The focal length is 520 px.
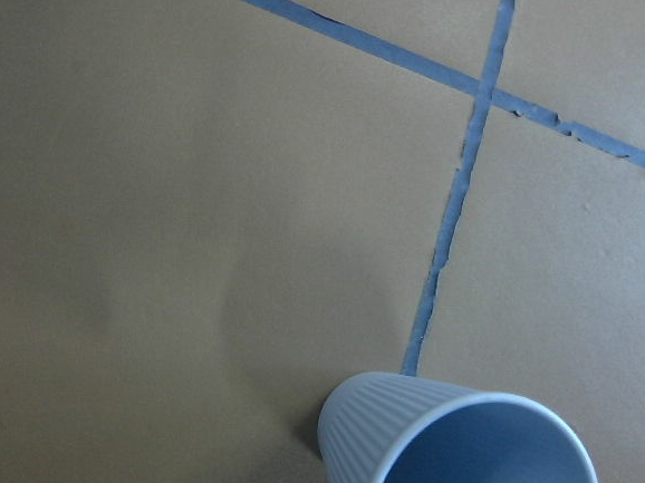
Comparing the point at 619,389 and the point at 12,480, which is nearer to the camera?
the point at 12,480

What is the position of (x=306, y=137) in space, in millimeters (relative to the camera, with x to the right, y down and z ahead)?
(-8, -52, 260)

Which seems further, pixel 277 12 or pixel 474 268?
pixel 474 268

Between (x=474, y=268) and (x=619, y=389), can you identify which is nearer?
(x=474, y=268)

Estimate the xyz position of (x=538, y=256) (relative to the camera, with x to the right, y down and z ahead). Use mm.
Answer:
(121, 8, 292)

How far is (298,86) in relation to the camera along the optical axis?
0.261 metres

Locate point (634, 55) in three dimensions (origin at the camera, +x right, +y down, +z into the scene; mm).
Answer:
(189, -113, 315)

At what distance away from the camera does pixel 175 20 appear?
24.7 cm

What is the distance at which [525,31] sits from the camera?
296mm

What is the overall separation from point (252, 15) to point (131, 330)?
0.163m

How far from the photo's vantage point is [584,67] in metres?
0.305

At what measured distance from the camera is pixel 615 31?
1.023 feet

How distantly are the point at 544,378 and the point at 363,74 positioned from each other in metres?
0.193

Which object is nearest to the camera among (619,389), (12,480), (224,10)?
(12,480)

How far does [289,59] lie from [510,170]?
135 millimetres

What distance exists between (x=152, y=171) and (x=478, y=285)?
177 millimetres

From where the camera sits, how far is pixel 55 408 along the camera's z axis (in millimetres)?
226

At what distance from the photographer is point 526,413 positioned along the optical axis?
170 mm

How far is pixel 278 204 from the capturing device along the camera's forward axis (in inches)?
10.06

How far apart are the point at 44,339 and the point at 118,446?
0.191 ft

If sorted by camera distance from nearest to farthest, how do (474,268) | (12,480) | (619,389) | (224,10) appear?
1. (12,480)
2. (224,10)
3. (474,268)
4. (619,389)

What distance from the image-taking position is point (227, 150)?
25.0 centimetres

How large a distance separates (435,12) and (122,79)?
0.550 feet
